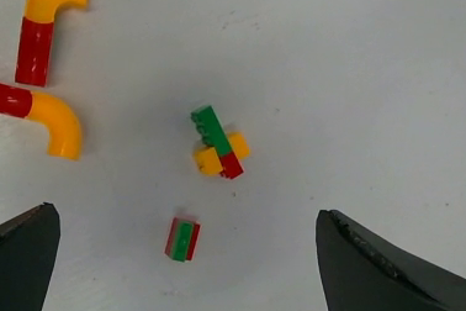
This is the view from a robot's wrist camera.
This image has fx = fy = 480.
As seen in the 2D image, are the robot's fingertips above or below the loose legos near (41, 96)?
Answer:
The robot's fingertips appear below the loose legos near (41, 96) in the 2D image.
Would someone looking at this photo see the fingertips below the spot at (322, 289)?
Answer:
No.
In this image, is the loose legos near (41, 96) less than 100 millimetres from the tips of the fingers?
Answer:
No
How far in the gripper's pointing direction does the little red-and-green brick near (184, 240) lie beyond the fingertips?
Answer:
That'd be 6.9 centimetres.
